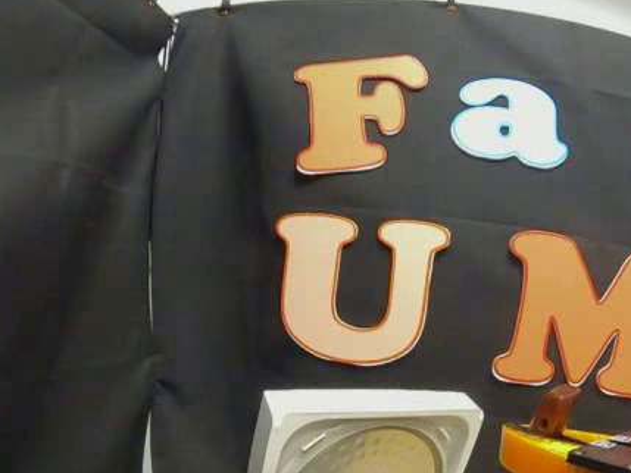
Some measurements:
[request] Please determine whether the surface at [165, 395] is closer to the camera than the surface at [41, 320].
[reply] no
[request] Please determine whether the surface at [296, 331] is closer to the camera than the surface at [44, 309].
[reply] no
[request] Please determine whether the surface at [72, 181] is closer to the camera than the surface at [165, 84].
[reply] yes
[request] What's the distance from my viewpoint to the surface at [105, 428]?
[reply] 73.4 cm from the camera.
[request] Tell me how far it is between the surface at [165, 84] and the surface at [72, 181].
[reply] Somewhere around 44.0 cm.
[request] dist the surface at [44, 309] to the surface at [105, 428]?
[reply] It comes to 28.8 cm.
